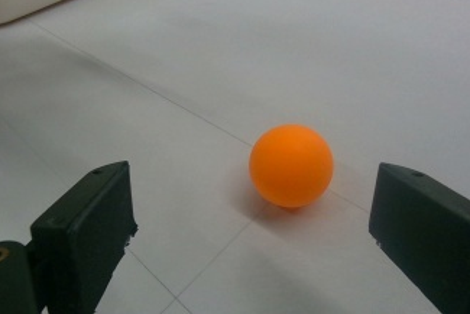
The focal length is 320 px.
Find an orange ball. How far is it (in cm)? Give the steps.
Pixel: (291, 158)
Edge pixels: (261, 195), (320, 137)
Apparent size = √((320 − 261)² + (195 − 137)²) = 83 px
Real size ≈ 3.8 cm
Depth = focal length × real size ÷ apparent size = 320 × 3.8 ÷ 83 = 14.7 cm
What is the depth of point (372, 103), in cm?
21.3
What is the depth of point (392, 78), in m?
0.231
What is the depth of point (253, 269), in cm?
14.2
